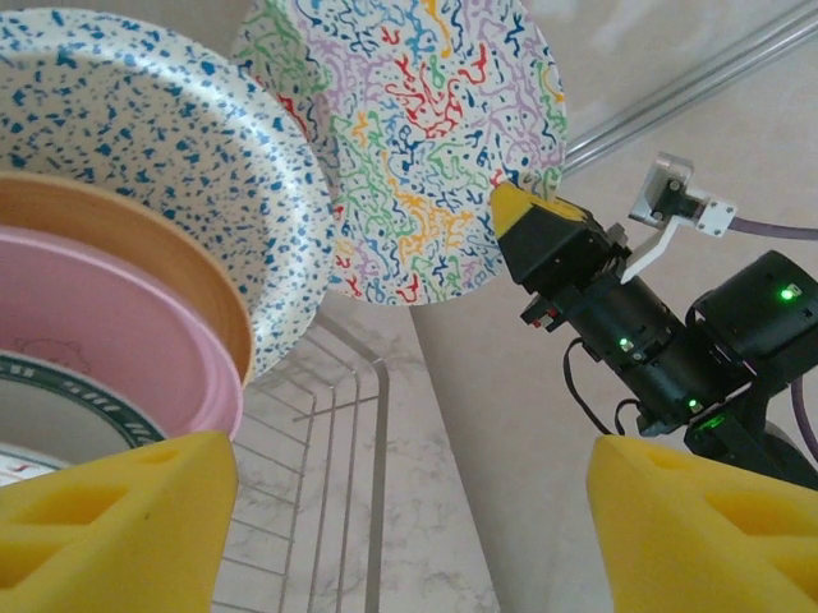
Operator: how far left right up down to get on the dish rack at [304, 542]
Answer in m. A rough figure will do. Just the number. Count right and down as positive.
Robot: -0.10, 0.36
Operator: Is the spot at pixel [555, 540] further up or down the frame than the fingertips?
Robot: down
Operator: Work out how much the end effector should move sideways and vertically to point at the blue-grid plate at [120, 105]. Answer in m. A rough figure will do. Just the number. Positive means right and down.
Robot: -0.16, -0.03
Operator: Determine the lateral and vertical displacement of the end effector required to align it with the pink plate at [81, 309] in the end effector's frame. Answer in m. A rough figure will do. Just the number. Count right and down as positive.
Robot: -0.16, 0.05
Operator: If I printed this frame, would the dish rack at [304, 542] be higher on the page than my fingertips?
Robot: no
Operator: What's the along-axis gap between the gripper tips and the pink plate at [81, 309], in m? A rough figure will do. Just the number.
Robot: 0.14
